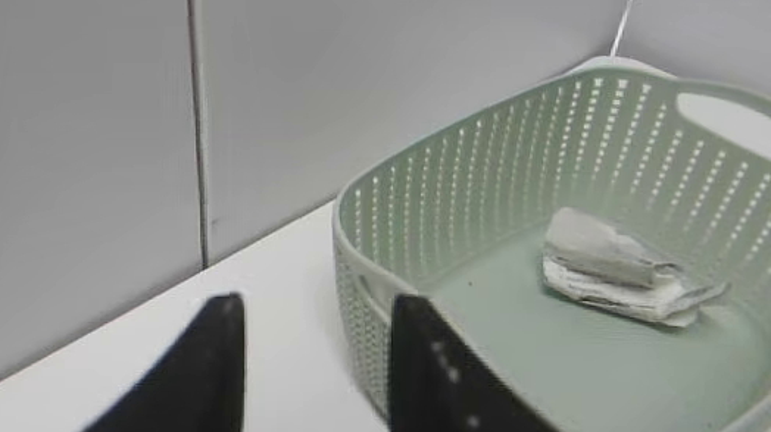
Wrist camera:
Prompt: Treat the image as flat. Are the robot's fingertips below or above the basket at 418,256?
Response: In the image, the robot's fingertips are below the basket at 418,256.

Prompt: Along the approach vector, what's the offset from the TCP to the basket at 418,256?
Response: Looking down the gripper's axis, the fingertips are behind the basket at 418,256 by 20.9 cm.

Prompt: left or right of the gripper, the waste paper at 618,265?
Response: Aligning the TCP with the waste paper at 618,265 requires a shift to the right.

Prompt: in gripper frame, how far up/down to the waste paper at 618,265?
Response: For the arm to point straight at the waste paper at 618,265, its up/down shift in the gripper's frame is 9.8 cm down.

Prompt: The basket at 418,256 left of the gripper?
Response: no

